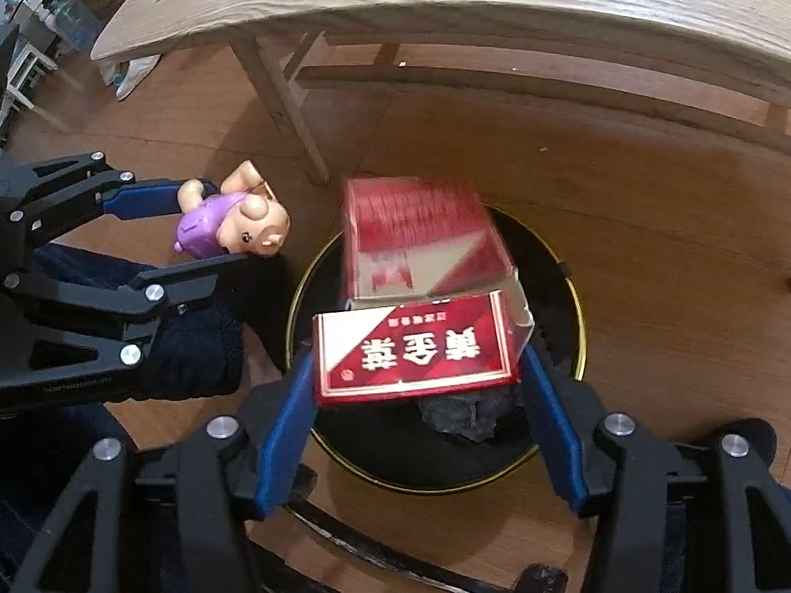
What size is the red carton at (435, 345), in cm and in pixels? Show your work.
Actual size ~ 5.4 cm
Opposite edges: (317, 361), (513, 336)
Size in pixels = sqrt((513 - 317)**2 + (361 - 336)**2) = 198 px
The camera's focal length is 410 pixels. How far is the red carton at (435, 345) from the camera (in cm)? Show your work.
Distance from the camera = focal length * actual size / size in pixels = 410 * 5.4 / 198 = 11.2 cm
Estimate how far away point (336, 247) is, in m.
0.363
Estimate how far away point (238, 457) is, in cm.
6.8
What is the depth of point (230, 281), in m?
0.157
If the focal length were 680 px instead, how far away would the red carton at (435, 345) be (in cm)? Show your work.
Distance from the camera = focal length * actual size / size in pixels = 680 * 5.4 / 198 = 18.5 cm
